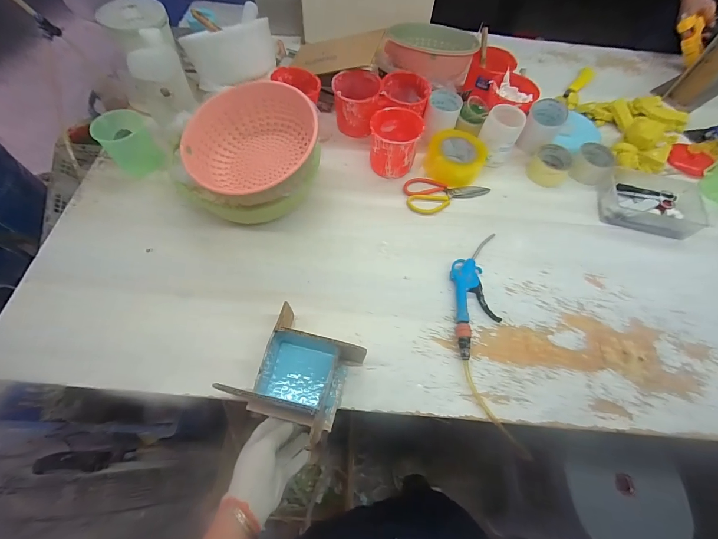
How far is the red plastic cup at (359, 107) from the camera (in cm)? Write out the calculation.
Edge pixels: (356, 68), (356, 138)
Actual size ≈ 17.0 cm
Size in pixels = 138 - 68 = 70 px
Focal length ≈ 330 px
Distance from the camera = focal length × actual size / size in pixels = 330 × 17.0 / 70 = 80.1 cm
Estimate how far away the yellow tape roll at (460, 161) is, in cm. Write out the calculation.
Edge pixels: (424, 158), (487, 157)
Actual size ≈ 14.9 cm
Size in pixels = √((487 - 424)² + (158 - 157)²) = 63 px
Distance from the camera = focal length × actual size / size in pixels = 330 × 14.9 / 63 = 78.0 cm
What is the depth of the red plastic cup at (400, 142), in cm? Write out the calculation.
Edge pixels: (396, 106), (396, 178)
Actual size ≈ 16.5 cm
Size in pixels = 178 - 106 = 72 px
Distance from the camera = focal length × actual size / size in pixels = 330 × 16.5 / 72 = 75.6 cm
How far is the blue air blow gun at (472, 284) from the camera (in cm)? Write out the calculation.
Edge pixels: (495, 234), (466, 360)
Actual size ≈ 25.3 cm
Size in pixels = √((495 - 466)² + (360 - 234)²) = 129 px
Distance from the camera = focal length × actual size / size in pixels = 330 × 25.3 / 129 = 64.7 cm
